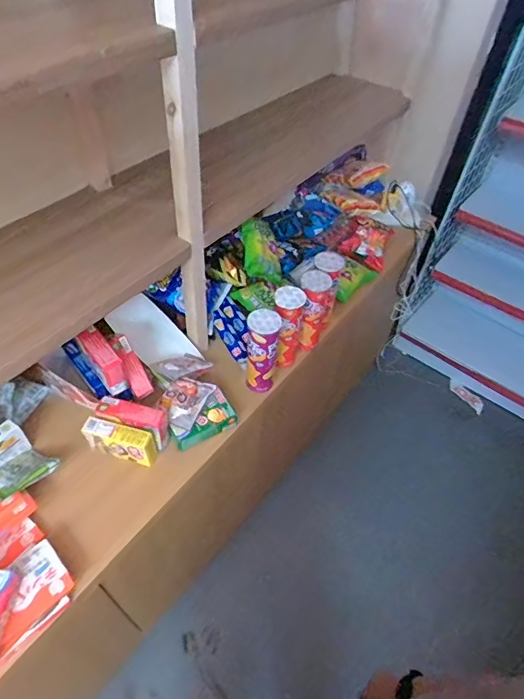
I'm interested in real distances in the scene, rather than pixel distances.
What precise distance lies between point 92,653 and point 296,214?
133.1 centimetres

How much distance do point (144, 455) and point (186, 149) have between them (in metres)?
0.57

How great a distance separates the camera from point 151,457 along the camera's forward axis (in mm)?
895

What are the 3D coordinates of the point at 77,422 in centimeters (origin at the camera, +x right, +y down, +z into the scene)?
(-43.7, 17.4, 105.8)

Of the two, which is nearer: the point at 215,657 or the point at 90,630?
the point at 90,630

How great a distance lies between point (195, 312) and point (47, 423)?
43.4 cm

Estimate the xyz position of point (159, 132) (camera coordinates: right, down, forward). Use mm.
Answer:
(-196, -415, 856)

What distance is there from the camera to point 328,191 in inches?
59.28

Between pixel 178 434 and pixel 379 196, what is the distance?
1118 mm

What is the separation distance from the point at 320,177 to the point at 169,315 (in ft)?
2.53

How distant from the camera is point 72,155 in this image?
2.929 ft

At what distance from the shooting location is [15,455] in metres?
0.88

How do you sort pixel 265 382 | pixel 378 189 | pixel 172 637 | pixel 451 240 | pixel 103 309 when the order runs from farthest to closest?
pixel 451 240, pixel 378 189, pixel 172 637, pixel 103 309, pixel 265 382

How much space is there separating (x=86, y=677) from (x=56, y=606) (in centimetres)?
62.4

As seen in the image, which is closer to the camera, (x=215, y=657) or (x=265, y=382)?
(x=265, y=382)

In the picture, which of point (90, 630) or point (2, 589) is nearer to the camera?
point (2, 589)

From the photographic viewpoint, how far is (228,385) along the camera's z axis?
116.0 cm

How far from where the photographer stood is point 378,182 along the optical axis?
153.5 centimetres

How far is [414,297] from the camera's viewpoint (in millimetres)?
2028

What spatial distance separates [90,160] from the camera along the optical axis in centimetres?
91.5

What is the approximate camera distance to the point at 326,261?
107.1 centimetres

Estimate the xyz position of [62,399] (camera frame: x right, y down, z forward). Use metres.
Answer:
(-0.460, 0.115, 1.030)

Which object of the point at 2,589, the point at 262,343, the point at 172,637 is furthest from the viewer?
the point at 172,637
